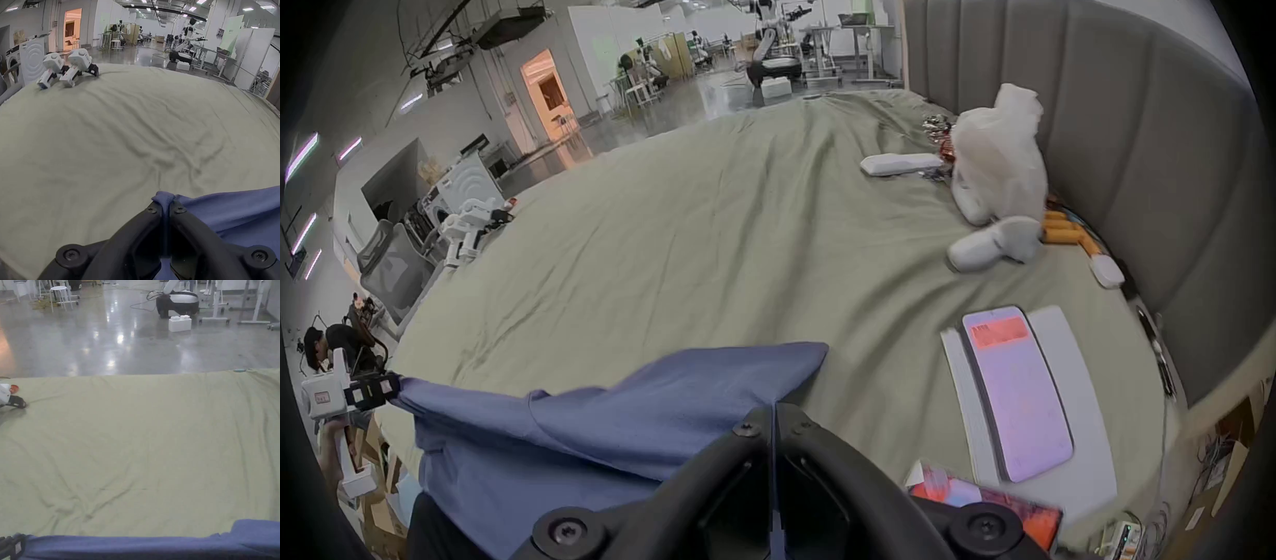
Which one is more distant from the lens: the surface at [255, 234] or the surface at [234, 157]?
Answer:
The surface at [234, 157]
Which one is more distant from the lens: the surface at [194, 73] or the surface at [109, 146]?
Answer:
The surface at [194, 73]
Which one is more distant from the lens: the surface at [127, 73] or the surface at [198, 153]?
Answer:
The surface at [127, 73]
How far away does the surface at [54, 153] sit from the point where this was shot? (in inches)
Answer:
~11.2 inches
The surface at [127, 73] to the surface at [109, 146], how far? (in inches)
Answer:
~23.4 inches
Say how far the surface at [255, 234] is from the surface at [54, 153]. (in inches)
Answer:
~17.1 inches
